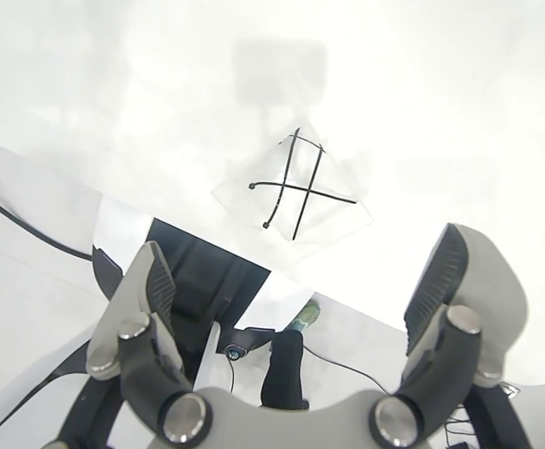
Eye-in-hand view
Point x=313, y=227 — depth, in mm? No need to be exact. Around 266 mm.
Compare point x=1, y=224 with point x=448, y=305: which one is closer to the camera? Point x=448, y=305.
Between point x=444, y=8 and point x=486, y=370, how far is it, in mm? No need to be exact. Around 212 mm.
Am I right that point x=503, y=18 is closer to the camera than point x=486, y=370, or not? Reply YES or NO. NO.
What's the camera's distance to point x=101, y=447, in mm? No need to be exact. Around 74 mm.
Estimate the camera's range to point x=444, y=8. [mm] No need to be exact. Around 170 mm.
